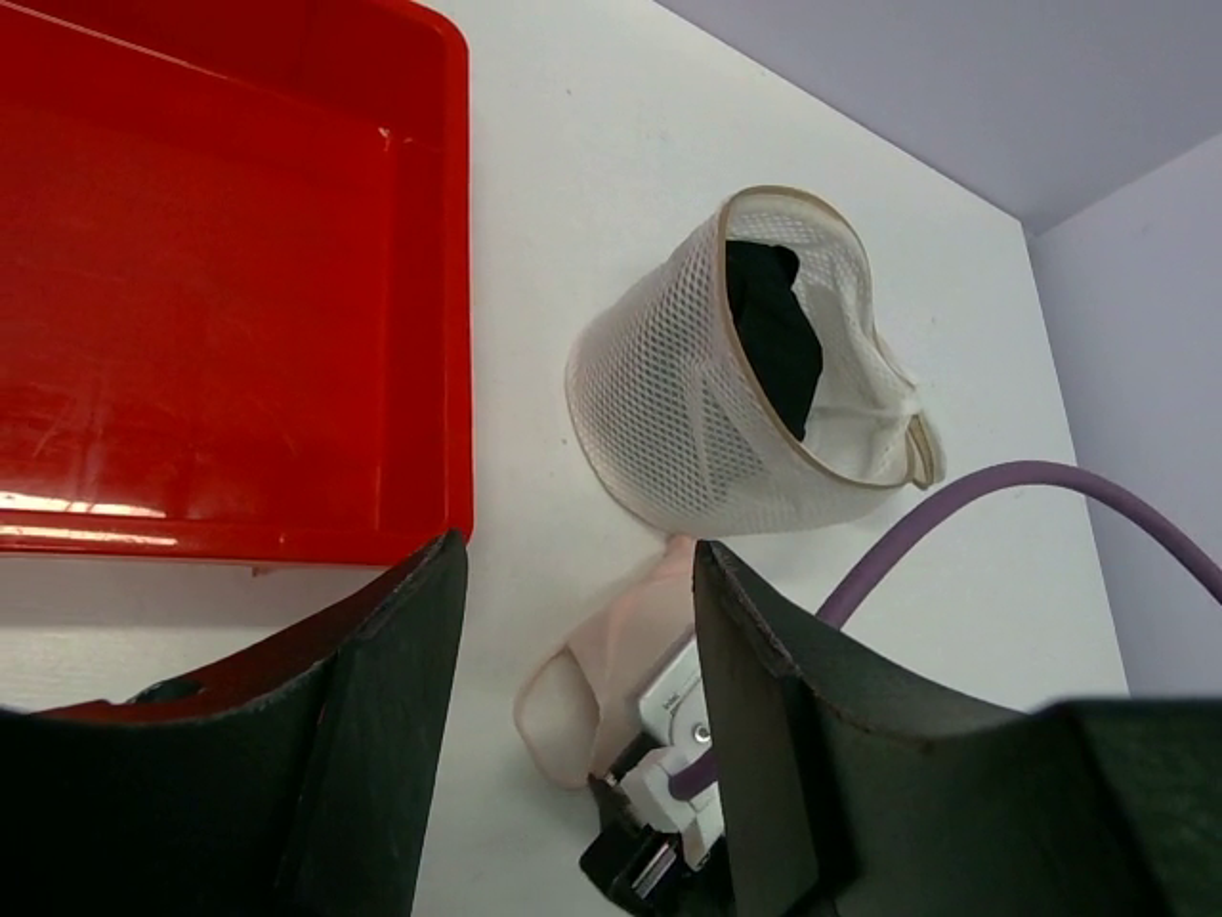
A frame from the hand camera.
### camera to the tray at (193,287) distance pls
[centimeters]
35.5cm

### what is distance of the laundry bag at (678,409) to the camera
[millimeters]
381mm

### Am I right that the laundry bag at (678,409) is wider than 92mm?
yes

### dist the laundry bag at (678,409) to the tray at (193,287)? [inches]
9.5in

